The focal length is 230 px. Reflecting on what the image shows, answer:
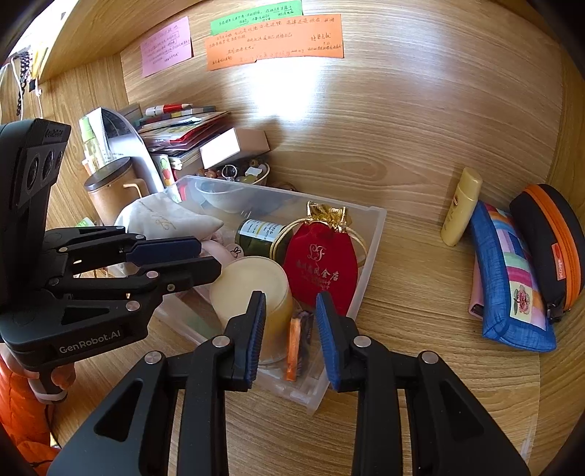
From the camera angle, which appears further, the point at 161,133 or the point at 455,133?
the point at 161,133

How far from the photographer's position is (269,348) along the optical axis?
0.483 ft

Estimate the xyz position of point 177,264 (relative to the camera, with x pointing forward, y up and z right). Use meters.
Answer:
(0.123, -0.013, -0.066)

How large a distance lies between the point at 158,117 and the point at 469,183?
18.07 inches

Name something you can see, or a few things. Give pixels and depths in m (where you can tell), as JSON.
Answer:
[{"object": "orange zip", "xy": [562, 227]}, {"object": "small box", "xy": [296, 341]}, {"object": "yellow sunscreen tube", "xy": [459, 209], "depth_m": 0.212}, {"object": "clear plastic bin", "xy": [377, 227]}, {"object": "blue patchwork pencil case", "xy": [508, 278]}, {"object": "cream round jar", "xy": [252, 282], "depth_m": 0.145}]

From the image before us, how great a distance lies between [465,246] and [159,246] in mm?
349

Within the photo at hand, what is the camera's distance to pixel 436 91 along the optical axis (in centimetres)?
17.5

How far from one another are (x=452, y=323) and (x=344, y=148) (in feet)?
0.82

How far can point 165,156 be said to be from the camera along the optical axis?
26.0 cm

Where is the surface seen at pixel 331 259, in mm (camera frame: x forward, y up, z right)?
(172, -12, 33)

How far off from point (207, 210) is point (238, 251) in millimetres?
135

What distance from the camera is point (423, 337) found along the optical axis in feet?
0.55

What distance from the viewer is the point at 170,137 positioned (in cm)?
23.8

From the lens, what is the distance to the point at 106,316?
0.07m

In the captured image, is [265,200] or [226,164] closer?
[265,200]

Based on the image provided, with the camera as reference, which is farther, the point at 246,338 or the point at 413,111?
the point at 413,111

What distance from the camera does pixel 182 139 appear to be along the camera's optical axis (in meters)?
0.25

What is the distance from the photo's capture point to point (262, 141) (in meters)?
0.30
